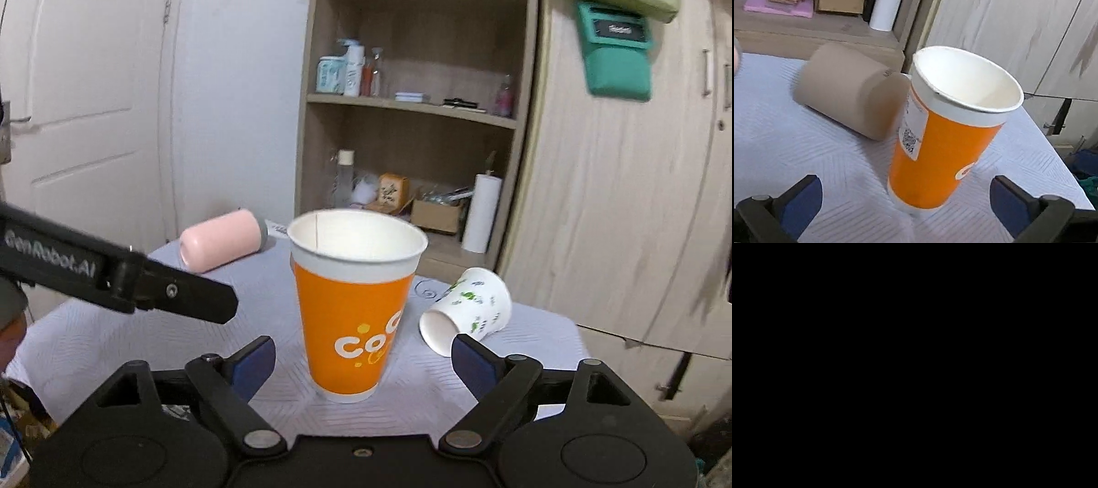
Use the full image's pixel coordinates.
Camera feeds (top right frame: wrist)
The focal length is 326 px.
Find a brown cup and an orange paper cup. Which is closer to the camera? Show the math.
Brown cup: at (847, 97), depth: about 31.6 cm
Orange paper cup: at (942, 141), depth: about 22.2 cm
Depths: 22.2 < 31.6
Answer: orange paper cup
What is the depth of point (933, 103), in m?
0.208
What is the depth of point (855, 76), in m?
0.315
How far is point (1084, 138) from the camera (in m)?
1.133
